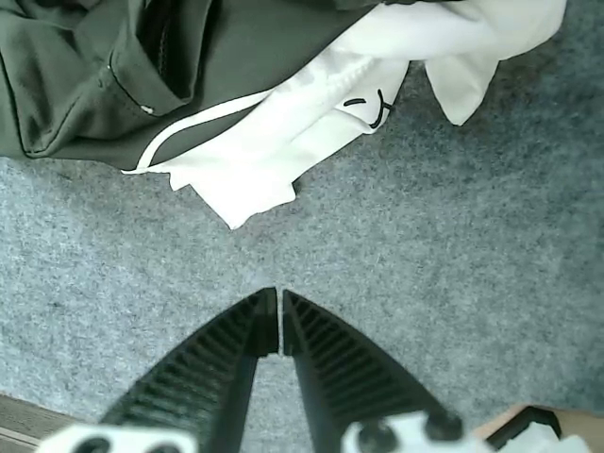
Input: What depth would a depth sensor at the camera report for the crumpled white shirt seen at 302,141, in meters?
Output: 0.202
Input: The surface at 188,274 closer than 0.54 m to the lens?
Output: yes
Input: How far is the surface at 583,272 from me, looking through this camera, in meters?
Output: 0.205
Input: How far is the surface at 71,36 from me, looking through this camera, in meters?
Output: 0.191
